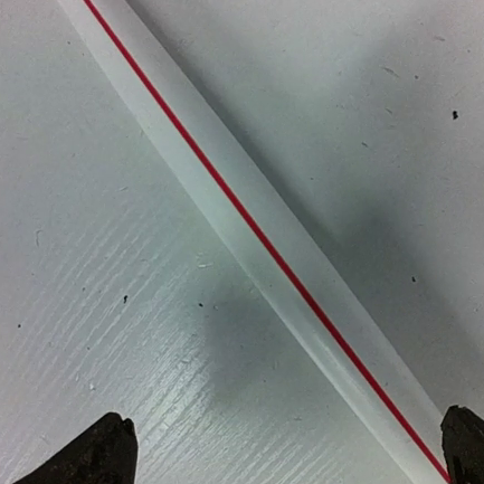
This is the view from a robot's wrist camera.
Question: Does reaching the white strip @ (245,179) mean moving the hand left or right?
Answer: Left

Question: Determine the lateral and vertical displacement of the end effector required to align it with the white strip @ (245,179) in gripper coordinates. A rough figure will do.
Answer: Left: 2 cm, then up: 4 cm

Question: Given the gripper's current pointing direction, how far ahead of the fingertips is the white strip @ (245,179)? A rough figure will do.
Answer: 8 cm

